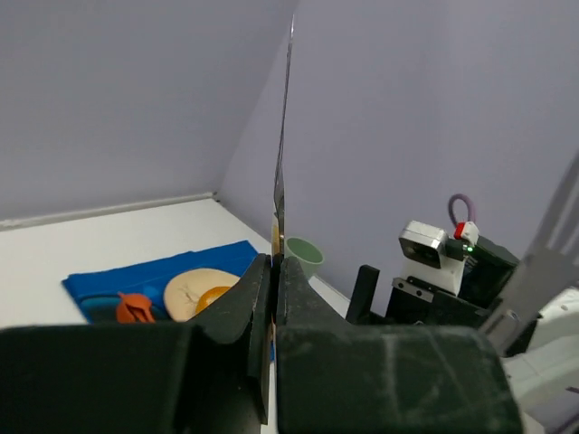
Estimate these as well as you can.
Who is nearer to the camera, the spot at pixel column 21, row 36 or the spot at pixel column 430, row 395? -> spot at pixel column 430, row 395
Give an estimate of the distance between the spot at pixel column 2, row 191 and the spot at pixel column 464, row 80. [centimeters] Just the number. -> 87.0
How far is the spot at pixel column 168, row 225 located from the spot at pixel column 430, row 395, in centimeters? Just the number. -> 82.6
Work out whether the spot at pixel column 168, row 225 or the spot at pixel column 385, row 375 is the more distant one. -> spot at pixel column 168, row 225
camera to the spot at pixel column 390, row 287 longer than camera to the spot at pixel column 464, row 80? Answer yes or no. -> Yes.
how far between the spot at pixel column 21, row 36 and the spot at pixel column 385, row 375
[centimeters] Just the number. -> 62.9
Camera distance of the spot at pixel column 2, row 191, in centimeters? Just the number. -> 56.6
